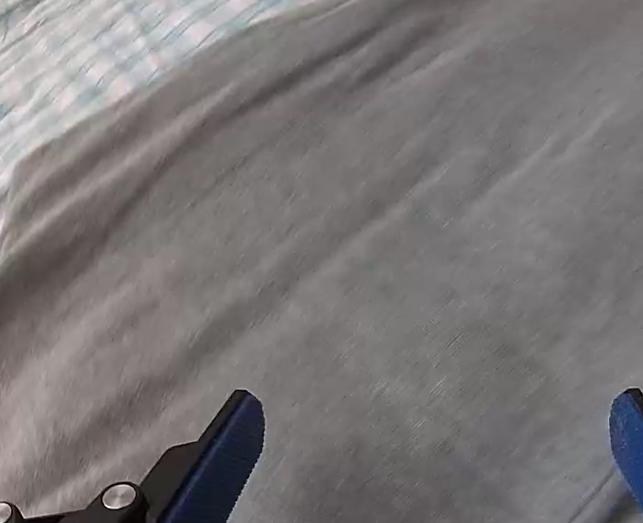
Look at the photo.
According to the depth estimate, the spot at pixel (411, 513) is 119 millimeters from the camera.
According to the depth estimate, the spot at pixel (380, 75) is 214 millimeters from the camera.
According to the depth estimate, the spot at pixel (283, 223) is 186 millimeters from the camera.
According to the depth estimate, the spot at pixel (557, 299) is 140 millimeters from the camera.
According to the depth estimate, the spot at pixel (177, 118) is 218 millimeters from the camera.
